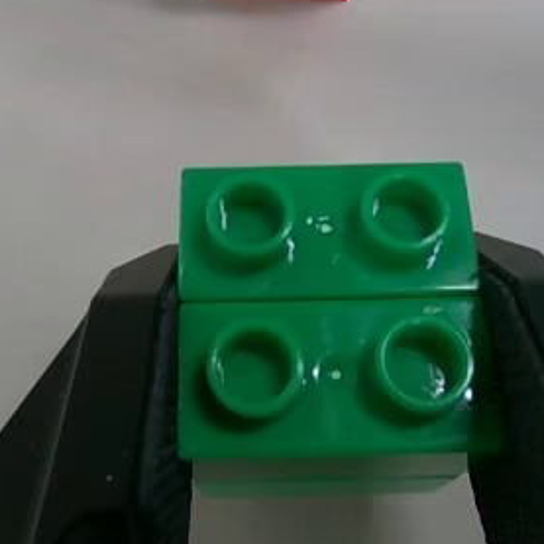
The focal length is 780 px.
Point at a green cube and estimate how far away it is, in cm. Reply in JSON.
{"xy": [272, 232], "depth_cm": 8.8}
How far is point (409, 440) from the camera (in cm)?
7.7
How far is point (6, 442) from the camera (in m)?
0.07
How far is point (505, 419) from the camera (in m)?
0.08
